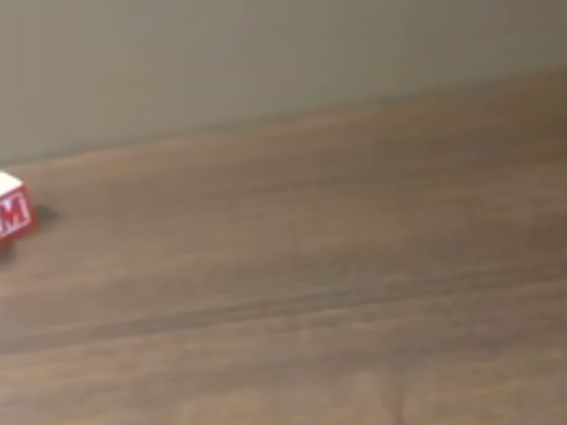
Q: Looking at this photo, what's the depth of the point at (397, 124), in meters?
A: I'd say 0.598 m.
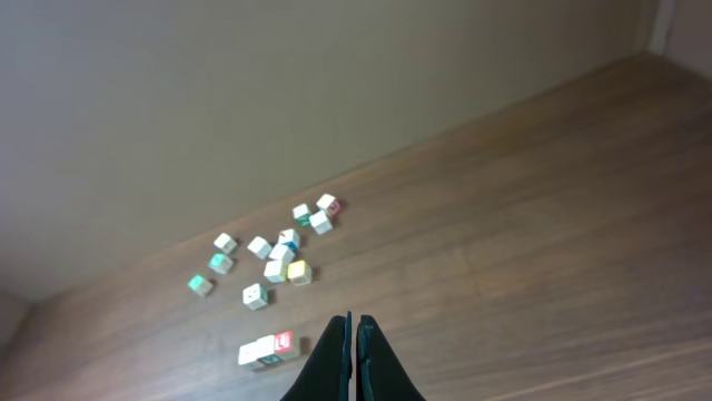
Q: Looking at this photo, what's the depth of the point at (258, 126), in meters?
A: I'd say 0.710 m.
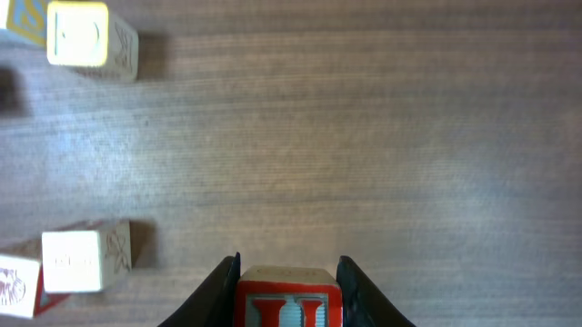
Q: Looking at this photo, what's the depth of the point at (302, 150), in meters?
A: I'd say 0.176 m.
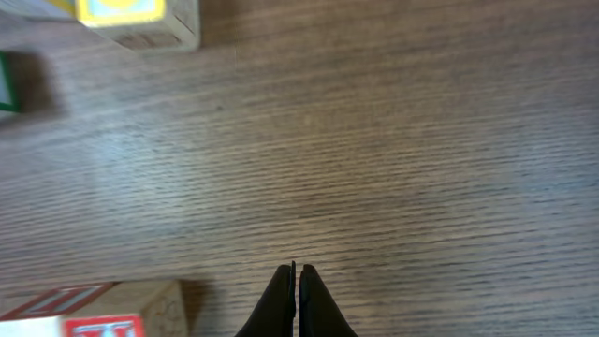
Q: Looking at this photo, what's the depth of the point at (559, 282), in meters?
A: I'd say 0.122 m.
